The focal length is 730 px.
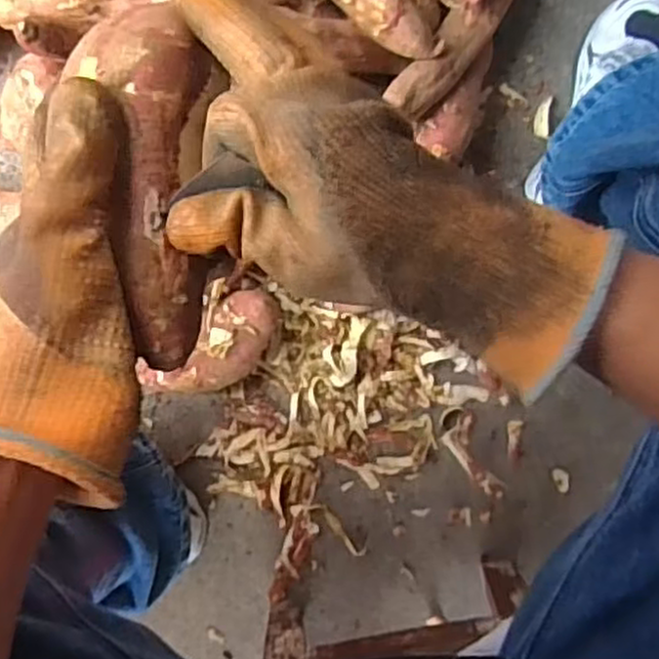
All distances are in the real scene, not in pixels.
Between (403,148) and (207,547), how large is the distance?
0.627 meters

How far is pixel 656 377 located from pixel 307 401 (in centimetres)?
52.7

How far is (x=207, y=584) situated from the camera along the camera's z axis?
31.59 inches

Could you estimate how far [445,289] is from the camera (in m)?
0.275

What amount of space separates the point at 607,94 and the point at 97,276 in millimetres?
515

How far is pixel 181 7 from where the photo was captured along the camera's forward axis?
0.299 meters

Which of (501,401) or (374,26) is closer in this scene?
(374,26)

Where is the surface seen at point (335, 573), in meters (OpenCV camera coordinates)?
(0.005, 0.254, 0.799)

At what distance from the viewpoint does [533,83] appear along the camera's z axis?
764 mm

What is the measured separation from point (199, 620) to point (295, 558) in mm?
123

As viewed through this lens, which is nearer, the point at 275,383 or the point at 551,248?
the point at 551,248

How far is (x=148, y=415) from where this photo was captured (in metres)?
0.780

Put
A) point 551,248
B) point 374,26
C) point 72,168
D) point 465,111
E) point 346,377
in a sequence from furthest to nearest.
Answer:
point 346,377
point 465,111
point 374,26
point 551,248
point 72,168

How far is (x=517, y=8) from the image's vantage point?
73.8 cm

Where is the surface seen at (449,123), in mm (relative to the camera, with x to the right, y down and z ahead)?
(113, -194, 680)

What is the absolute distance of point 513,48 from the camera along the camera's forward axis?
29.43 inches

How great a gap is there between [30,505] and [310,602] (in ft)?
1.829

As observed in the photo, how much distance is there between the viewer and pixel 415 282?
0.906 ft

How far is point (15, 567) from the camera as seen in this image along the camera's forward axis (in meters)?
0.297

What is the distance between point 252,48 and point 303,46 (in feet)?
0.094

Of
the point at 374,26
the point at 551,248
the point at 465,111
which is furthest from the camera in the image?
the point at 465,111

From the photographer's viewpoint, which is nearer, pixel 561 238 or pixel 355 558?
pixel 561 238

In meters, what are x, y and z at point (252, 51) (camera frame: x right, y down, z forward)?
(-0.031, -0.112, 0.285)
